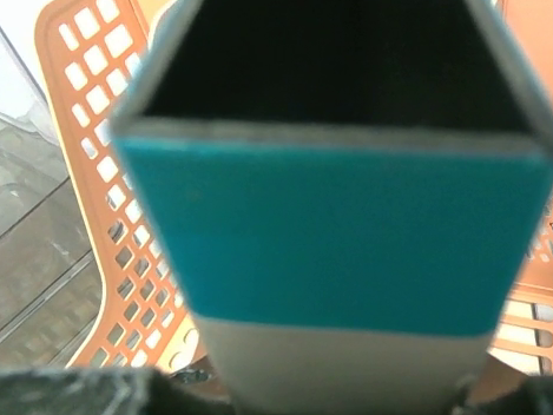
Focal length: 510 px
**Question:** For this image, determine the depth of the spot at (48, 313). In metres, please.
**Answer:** 0.381

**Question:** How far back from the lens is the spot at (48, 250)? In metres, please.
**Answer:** 0.368

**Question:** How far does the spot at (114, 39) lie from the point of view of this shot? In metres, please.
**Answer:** 0.358

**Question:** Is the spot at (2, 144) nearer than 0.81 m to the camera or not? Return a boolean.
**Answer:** True

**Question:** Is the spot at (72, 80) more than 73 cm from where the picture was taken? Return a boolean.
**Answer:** False

